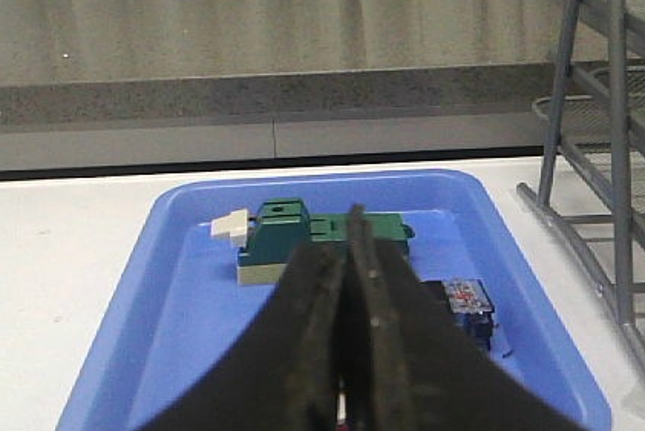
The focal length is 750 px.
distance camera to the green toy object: 52 cm
